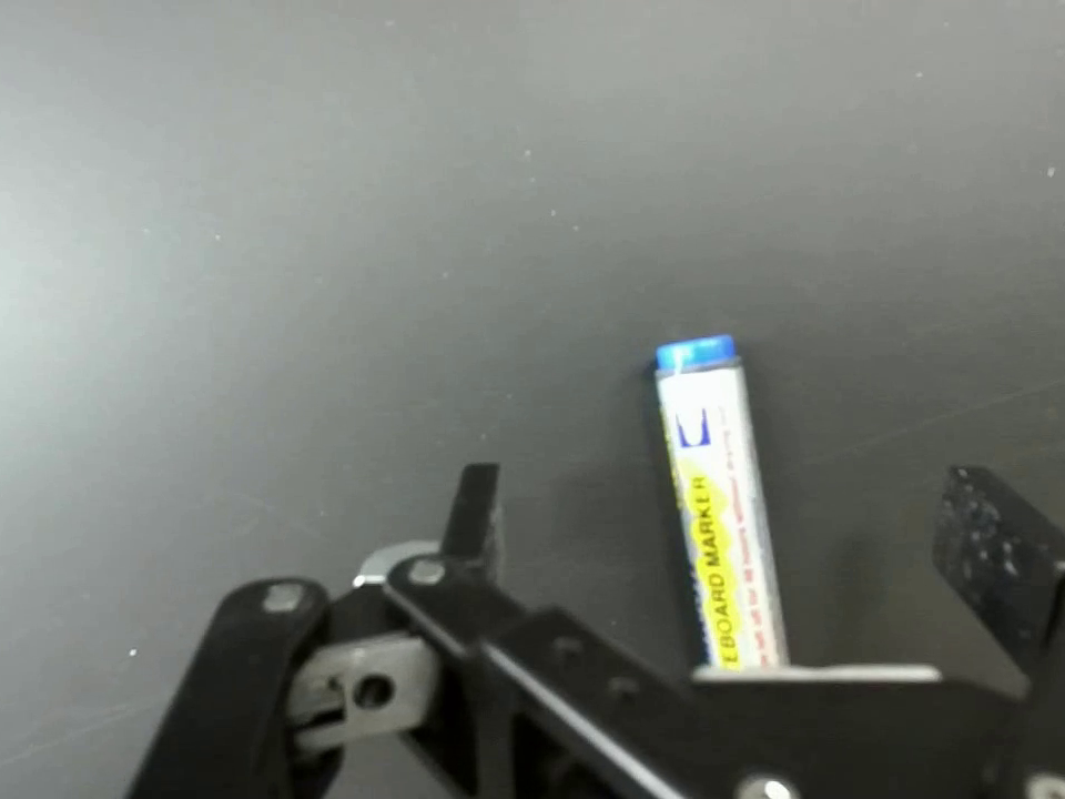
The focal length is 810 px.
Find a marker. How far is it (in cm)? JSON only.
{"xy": [699, 364], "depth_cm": 17.7}
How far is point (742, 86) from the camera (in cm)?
18.9
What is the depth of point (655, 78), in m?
0.187
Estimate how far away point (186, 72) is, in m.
0.177
